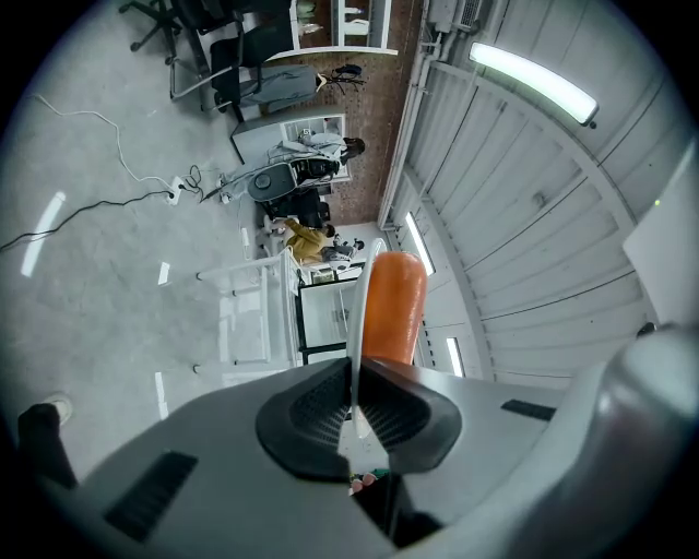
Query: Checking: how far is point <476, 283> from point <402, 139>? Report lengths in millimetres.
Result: ~2579 mm
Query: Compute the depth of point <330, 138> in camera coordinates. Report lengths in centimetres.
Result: Roughly 122.6 cm from the viewpoint.
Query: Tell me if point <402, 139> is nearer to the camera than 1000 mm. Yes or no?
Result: no
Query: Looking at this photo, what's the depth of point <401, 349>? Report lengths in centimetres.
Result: Looks like 10.9 cm.
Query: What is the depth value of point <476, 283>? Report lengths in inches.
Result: 76.3 in or so.
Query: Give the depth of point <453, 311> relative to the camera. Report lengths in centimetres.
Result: Depth: 252.0 cm.
